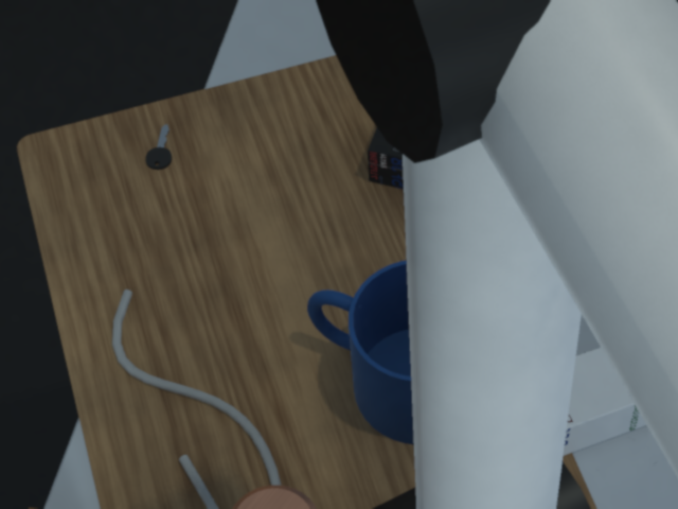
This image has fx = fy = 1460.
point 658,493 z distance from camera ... 94.3 centimetres
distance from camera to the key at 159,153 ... 112.0 centimetres
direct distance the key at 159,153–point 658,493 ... 45.0 centimetres
